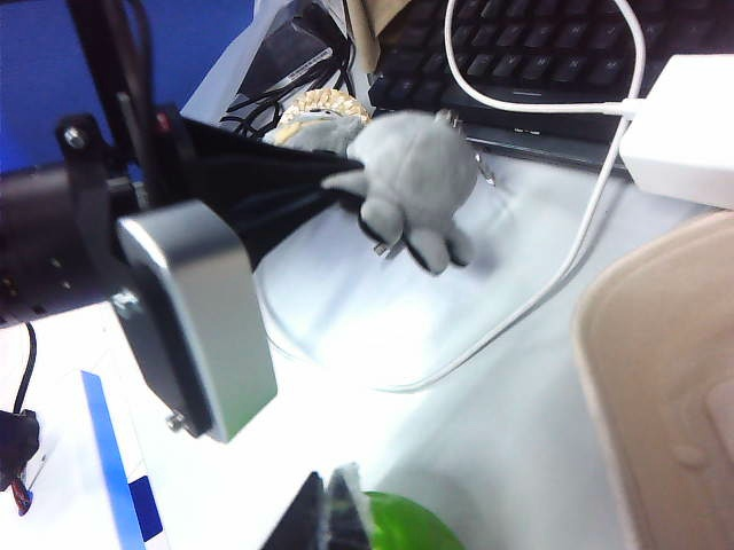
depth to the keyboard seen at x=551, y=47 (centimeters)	26.7
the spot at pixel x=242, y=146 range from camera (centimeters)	22.6
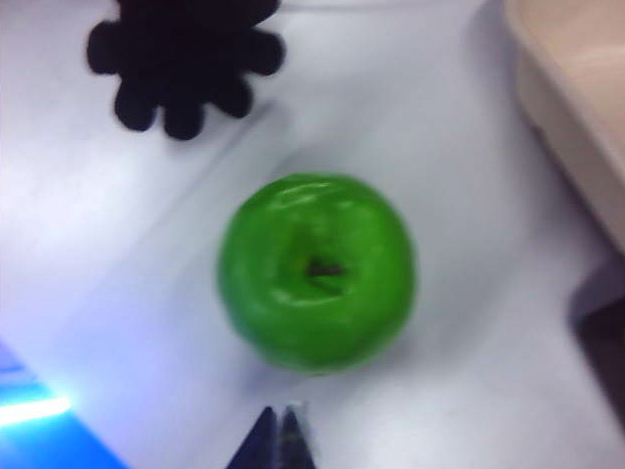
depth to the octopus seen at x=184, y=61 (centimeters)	21.5
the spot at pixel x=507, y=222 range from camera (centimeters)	22.8
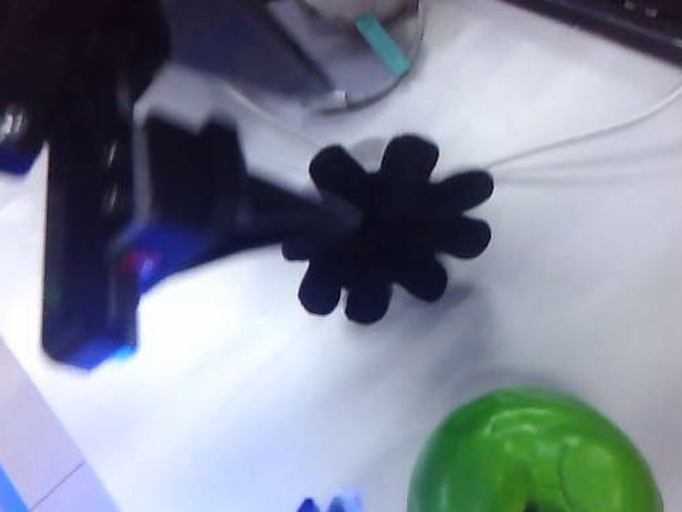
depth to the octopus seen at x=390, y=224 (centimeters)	24.5
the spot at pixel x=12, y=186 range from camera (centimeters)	35.9
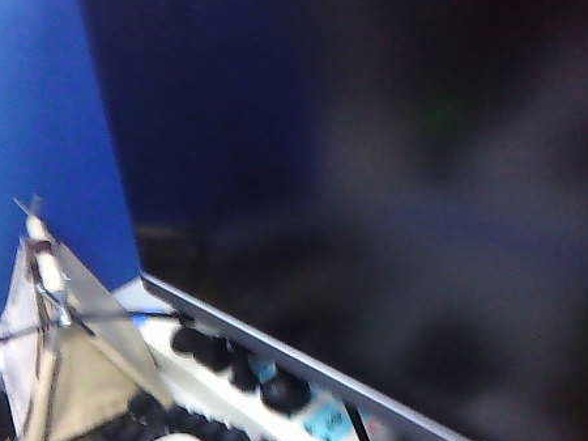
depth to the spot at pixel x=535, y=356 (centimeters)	22.6
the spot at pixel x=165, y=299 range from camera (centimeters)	43.6
